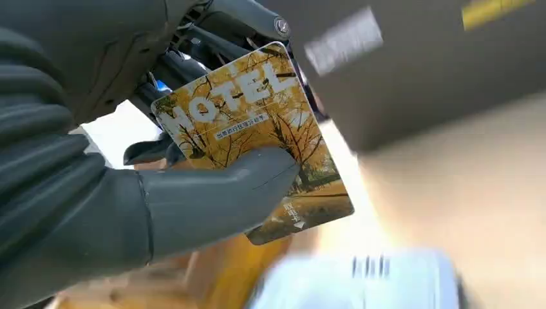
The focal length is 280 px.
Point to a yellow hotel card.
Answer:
(257, 122)

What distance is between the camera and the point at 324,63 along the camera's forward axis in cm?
28.6

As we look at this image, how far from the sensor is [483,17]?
237 mm

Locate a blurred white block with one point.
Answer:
(361, 283)

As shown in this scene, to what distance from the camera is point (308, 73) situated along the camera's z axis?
0.294 meters
